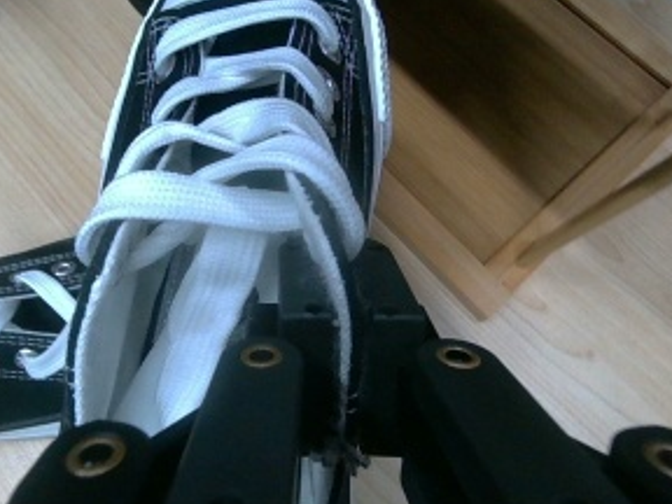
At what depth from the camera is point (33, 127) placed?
0.27 metres

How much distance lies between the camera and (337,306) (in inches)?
3.39

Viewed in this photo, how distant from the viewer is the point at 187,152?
0.405 ft

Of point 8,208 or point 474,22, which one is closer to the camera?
point 8,208

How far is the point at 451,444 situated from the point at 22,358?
0.599 feet

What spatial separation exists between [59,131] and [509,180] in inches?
10.31

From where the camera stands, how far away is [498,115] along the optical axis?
32.1 centimetres

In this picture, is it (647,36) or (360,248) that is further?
(647,36)

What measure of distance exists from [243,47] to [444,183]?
0.18m

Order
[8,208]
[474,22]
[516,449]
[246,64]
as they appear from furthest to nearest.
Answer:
1. [474,22]
2. [8,208]
3. [246,64]
4. [516,449]

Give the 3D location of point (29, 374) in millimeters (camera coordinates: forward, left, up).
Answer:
(188, 122, -49)

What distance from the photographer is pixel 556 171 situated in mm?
314

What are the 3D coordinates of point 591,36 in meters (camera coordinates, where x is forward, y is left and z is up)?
(0.352, -0.166, 0.142)

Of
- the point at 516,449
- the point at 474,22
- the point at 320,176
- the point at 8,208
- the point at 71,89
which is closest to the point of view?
the point at 516,449

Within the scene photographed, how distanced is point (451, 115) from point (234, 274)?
23.8 centimetres

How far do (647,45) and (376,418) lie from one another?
0.37m

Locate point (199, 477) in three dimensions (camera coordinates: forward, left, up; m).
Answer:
(0.051, 0.014, -0.023)

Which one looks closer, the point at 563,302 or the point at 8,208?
the point at 8,208

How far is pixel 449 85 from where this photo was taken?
323 millimetres

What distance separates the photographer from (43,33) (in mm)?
295

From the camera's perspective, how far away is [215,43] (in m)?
0.14

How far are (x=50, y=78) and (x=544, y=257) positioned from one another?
30.0 cm

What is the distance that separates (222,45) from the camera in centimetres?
14.4
